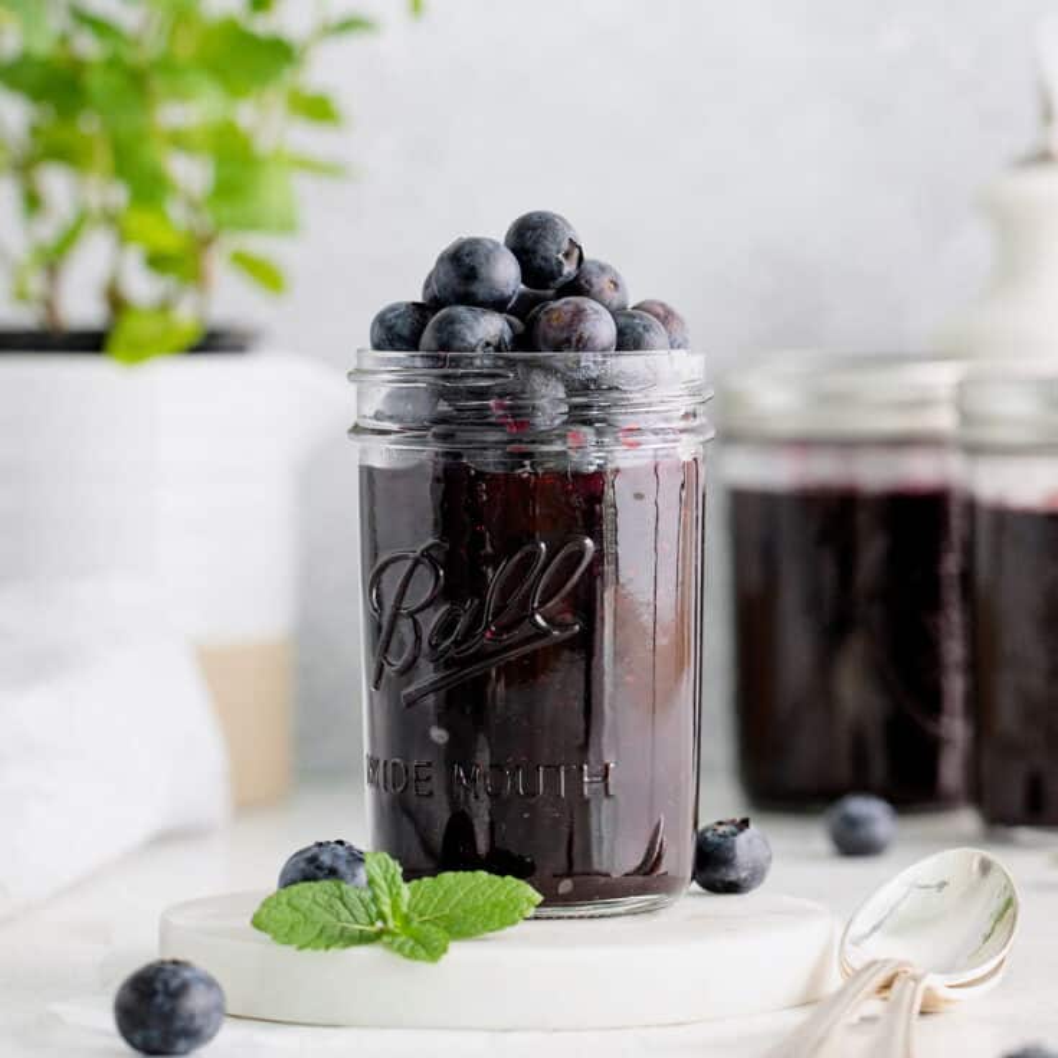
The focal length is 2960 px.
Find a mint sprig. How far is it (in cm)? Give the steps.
Position in the image: (396, 910)
Endpoints: (252, 921), (540, 898)
Apparent size = sqrt((540 - 252)**2 + (921 - 898)**2) = 289 px
Actual size ~ 6.1 cm
Distance = focal length * actual size / apparent size = 2960 * 6.1 / 289 = 62.5 cm
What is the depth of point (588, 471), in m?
0.637
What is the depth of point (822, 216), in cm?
97.3
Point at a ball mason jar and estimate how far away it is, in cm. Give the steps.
Position in the image: (536, 618)
Endpoints: (518, 354), (557, 916)
Apparent size = sqrt((557 - 518)**2 + (916 - 354)**2) = 563 px
Actual size ~ 12.2 cm
Distance = focal length * actual size / apparent size = 2960 * 12.2 / 563 = 64.1 cm
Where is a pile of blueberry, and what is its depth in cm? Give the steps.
Position in the image: (524, 300)
Endpoints: (386, 305), (683, 320)
Apparent size = sqrt((683 - 386)**2 + (320 - 305)**2) = 297 px
Actual size ~ 6.4 cm
Distance = focal length * actual size / apparent size = 2960 * 6.4 / 297 = 63.8 cm
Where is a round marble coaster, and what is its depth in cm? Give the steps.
Position in the image: (524, 968)
Endpoints: (167, 956), (829, 962)
Apparent size = sqrt((829 - 167)**2 + (962 - 956)**2) = 662 px
Actual size ~ 14.0 cm
Distance = focal length * actual size / apparent size = 2960 * 14.0 / 662 = 62.6 cm
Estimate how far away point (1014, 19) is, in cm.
95.8
